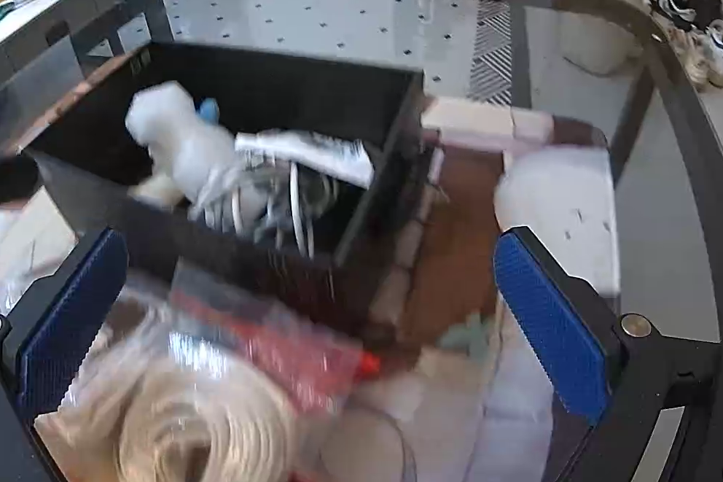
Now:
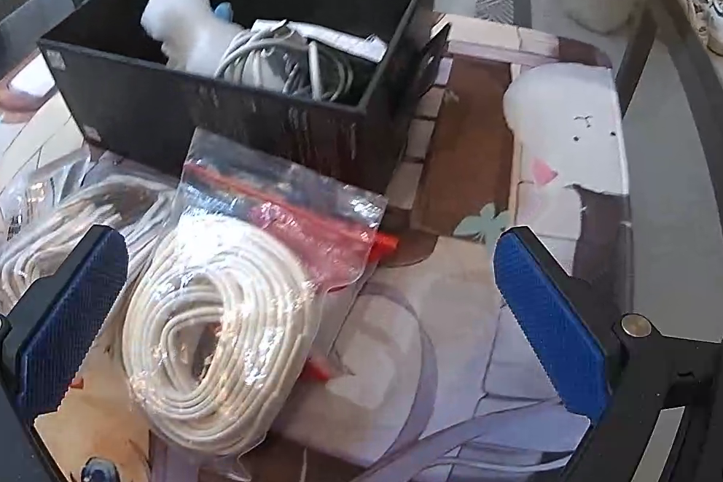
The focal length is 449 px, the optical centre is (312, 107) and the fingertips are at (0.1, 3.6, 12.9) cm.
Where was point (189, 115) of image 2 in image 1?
[174, 241]
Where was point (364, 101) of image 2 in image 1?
[342, 248]
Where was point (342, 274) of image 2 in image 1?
[321, 404]
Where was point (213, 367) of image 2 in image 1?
out of view
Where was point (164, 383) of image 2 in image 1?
out of view
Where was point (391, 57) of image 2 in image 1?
[375, 188]
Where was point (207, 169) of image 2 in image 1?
[192, 299]
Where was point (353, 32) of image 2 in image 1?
[341, 134]
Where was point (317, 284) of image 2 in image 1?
[299, 413]
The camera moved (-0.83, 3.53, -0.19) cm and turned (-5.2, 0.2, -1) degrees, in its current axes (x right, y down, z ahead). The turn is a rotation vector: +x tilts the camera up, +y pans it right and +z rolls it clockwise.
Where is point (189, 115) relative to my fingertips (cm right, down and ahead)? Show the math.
In image 1: (174, 241)
Lens distortion: too large to triangulate
Depth: about 17.8 cm
Right of the camera = (x - centre x) * depth / focal length = (189 - 312) * 17.8 / 449 = -4.9 cm
Down from the camera = (y - centre y) * depth / focal length = (115 - 107) * 17.8 / 449 = 0.3 cm
From the fingertips = (right, down, depth) - fingertips = (-4.9, 0.3, 17.8) - (0.1, 3.6, 12.9) = (-5.0, -3.3, 4.9) cm
Is that point where the fingertips would close? no
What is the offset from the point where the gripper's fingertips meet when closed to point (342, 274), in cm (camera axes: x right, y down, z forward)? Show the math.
In image 1: (321, 404)
Lens distortion: too large to triangulate
Depth: about 13.7 cm
Right of the camera: about 1.0 cm
Down from the camera: about 5.4 cm
From the fingertips = (right, down, depth) - fingertips = (1.0, 5.4, 13.7) - (0.1, 3.6, 12.9) = (0.9, 1.8, 0.8) cm
Is that point where the fingertips would close? no
